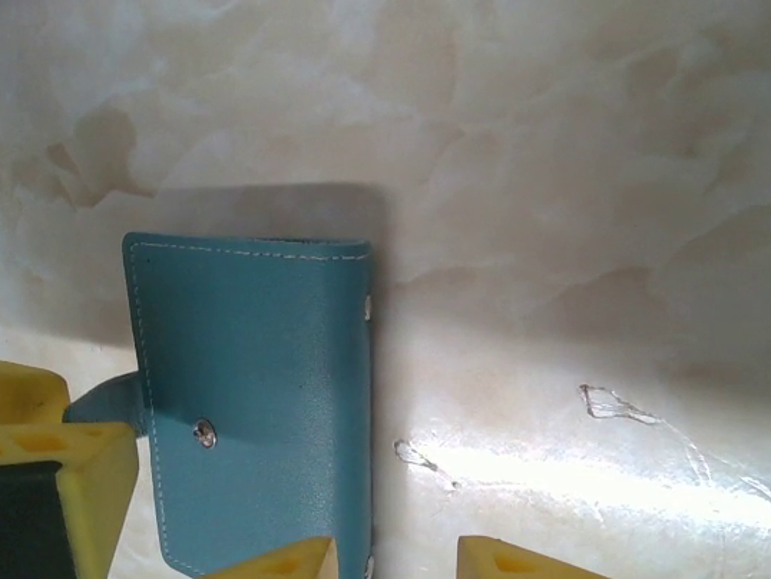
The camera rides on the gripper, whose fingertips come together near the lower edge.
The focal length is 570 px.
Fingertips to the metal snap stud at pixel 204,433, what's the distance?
Something like 8.3cm.
